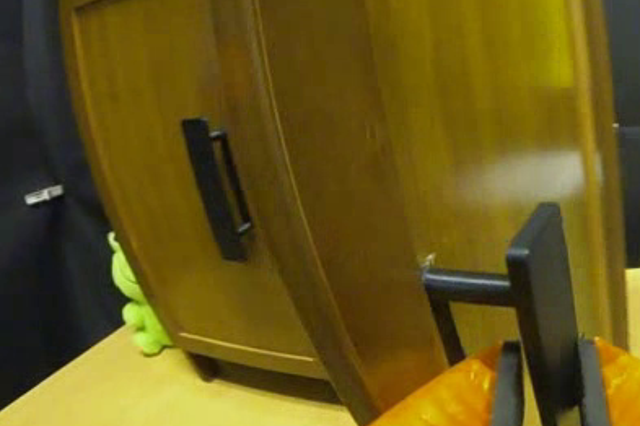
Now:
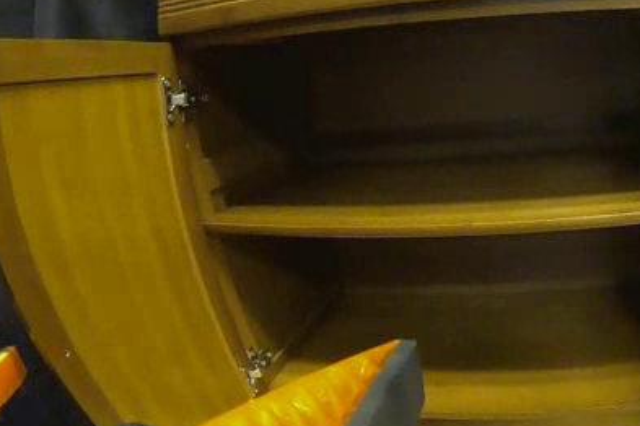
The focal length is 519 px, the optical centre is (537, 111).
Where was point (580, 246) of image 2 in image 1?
hidden
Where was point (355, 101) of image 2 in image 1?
hidden
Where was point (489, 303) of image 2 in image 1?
hidden
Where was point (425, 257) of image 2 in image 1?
hidden
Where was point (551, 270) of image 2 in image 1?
hidden
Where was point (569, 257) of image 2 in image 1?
hidden
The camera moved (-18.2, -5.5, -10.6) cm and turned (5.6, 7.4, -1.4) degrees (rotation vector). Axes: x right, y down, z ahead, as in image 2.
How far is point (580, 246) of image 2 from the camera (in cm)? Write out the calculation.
Same point in image 1: hidden, so can't triangulate
Estimated depth: about 87.4 cm
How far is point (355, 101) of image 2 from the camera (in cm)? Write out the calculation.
Same point in image 1: hidden, so can't triangulate
Estimated depth: about 81.3 cm
